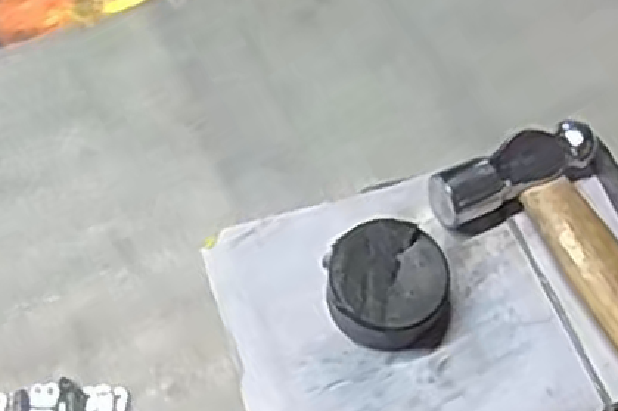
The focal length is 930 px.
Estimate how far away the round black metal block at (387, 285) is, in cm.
30.6
